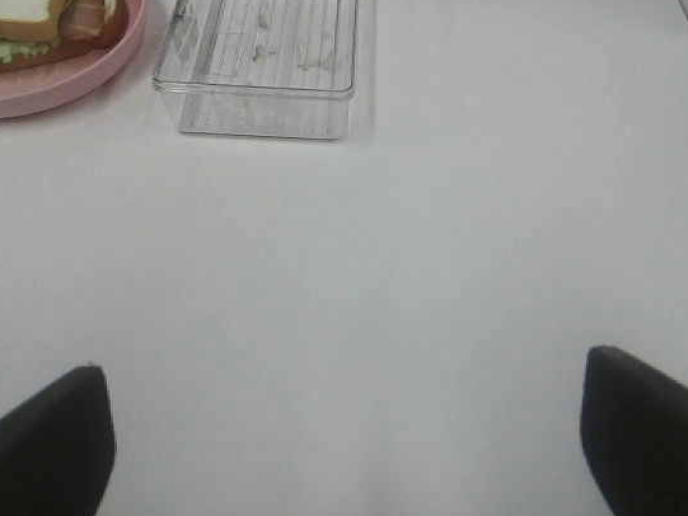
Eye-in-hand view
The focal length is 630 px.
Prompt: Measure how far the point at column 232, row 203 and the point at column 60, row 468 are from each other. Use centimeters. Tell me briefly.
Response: Just about 32.1 centimeters.

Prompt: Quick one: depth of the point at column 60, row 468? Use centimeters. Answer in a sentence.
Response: It's about 10.0 centimeters away.

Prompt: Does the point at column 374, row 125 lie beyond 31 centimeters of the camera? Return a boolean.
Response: True

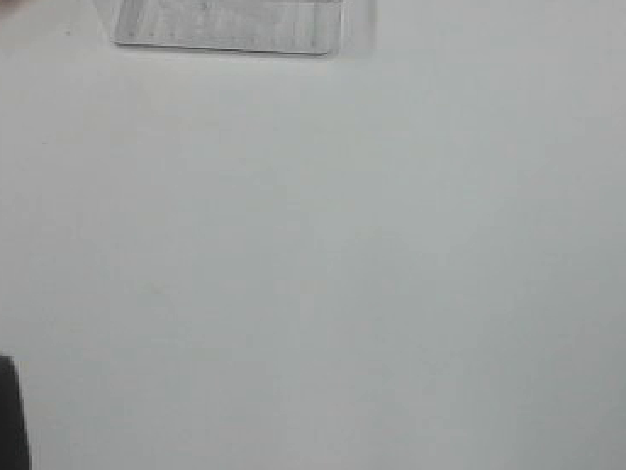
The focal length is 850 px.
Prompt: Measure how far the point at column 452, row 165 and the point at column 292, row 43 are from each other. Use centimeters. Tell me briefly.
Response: Just about 10.7 centimeters.

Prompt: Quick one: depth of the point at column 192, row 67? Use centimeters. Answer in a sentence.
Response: It's about 43.8 centimeters away.

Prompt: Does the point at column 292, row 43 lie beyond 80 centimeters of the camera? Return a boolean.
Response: False

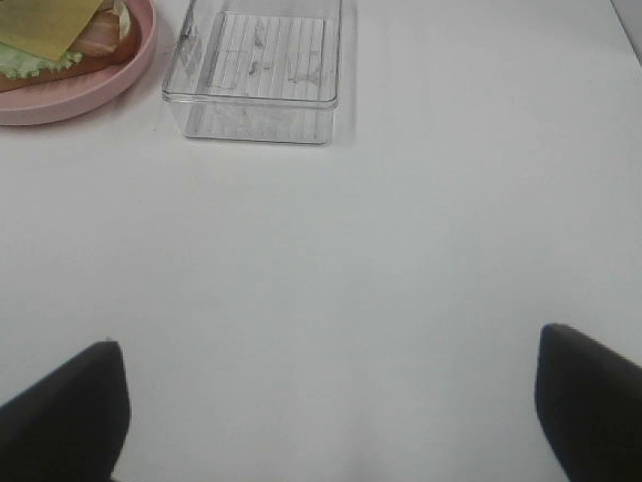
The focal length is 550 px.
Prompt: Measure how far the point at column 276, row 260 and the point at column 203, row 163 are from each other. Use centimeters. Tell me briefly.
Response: Just about 10.8 centimeters.

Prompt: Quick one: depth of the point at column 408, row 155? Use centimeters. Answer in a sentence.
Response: It's about 44.1 centimeters away.

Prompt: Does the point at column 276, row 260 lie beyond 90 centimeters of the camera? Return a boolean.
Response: False

